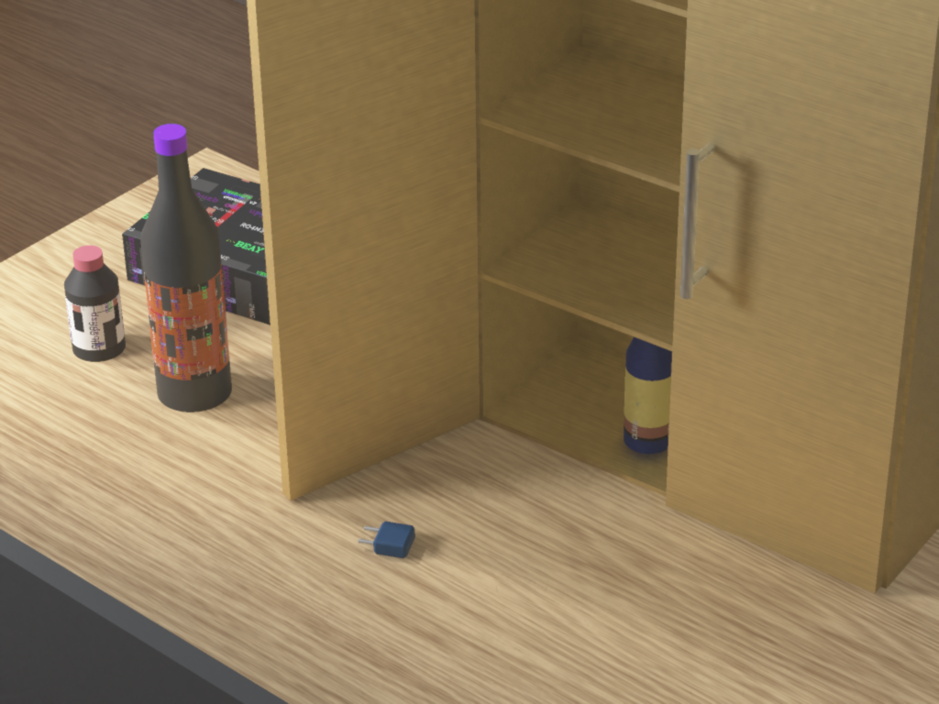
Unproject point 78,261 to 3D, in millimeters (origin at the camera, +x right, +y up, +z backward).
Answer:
(-394, 91, -2447)

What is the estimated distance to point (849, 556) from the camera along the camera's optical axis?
2.18m

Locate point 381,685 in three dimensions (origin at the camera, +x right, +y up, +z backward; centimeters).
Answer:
(-7.6, -28.9, -210.1)

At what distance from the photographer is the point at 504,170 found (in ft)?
7.48

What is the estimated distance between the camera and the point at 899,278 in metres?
2.00

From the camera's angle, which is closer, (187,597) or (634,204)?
(187,597)

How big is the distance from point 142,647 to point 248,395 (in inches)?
28.24

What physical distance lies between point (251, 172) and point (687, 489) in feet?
2.57

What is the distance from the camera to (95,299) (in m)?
2.46

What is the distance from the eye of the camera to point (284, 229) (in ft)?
7.02

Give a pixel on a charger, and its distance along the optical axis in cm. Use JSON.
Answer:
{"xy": [392, 539], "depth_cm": 223.7}

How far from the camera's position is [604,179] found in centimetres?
238.9

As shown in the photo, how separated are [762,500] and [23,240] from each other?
1973 millimetres

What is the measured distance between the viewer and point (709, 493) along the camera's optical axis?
2.25 metres

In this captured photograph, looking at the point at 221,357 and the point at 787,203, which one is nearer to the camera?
the point at 787,203

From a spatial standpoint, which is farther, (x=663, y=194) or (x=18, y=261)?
(x=18, y=261)

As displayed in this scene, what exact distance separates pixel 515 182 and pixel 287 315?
27.0 centimetres

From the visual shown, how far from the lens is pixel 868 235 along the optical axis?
199.3 centimetres
